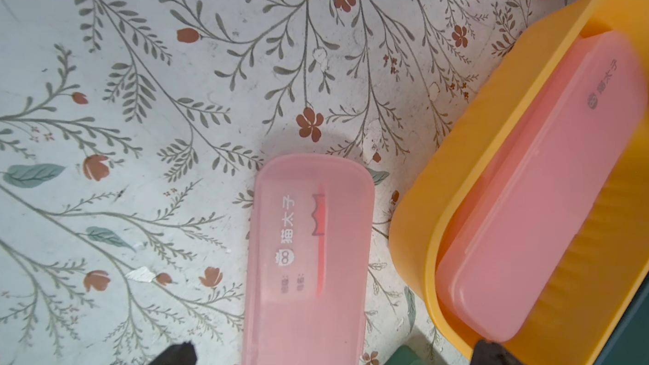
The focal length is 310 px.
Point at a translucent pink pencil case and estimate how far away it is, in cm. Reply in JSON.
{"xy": [304, 294], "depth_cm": 18.2}
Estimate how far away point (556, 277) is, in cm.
23.7
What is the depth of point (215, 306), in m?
0.18
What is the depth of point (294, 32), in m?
0.18
